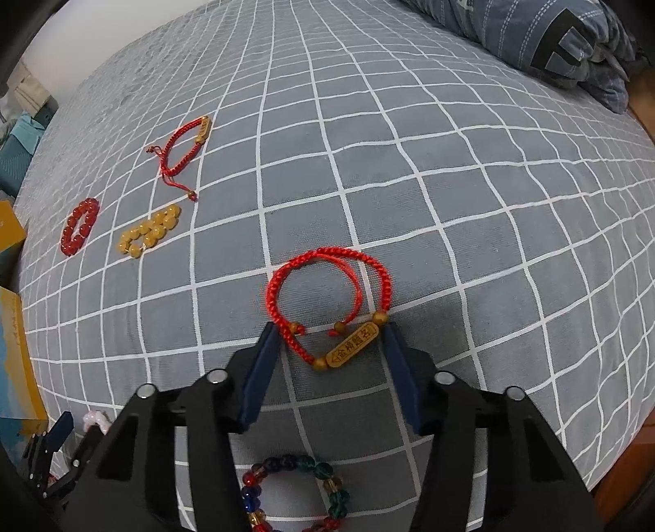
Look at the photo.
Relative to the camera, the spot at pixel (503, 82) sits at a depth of 18.1 centimeters.
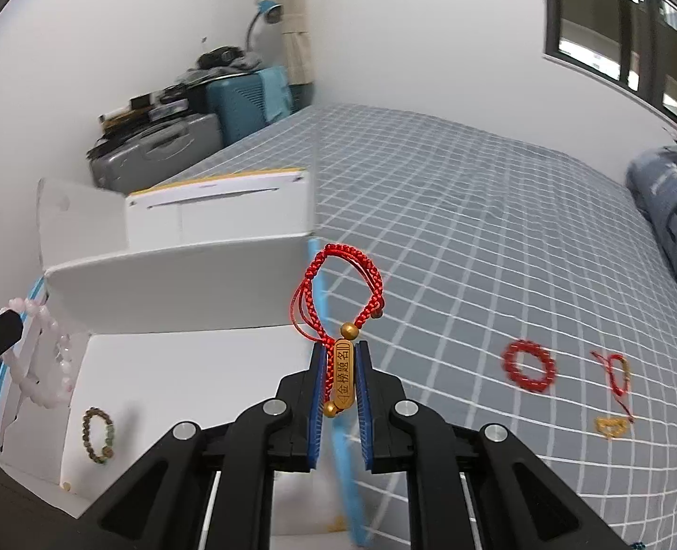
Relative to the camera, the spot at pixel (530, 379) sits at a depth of 25.2 centimeters.
